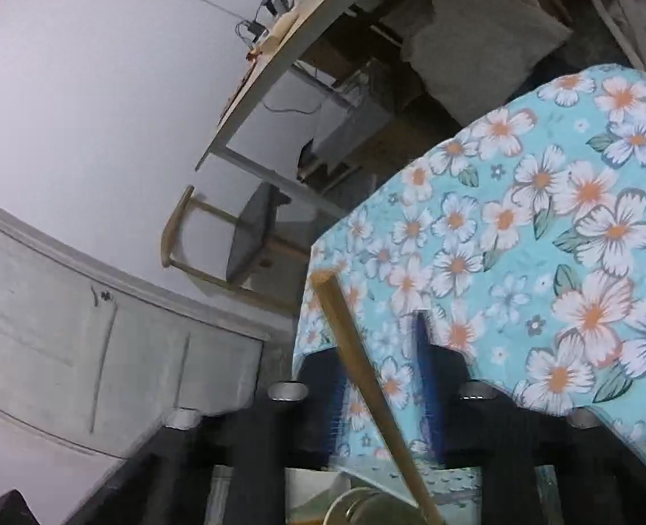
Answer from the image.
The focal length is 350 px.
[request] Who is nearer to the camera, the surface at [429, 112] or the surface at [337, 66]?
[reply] surface at [429, 112]
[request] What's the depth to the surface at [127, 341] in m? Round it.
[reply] 1.5
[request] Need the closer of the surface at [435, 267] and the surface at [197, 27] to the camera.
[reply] surface at [435, 267]
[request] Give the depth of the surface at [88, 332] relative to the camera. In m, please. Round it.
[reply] 1.4
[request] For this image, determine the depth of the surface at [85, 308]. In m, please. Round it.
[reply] 1.4
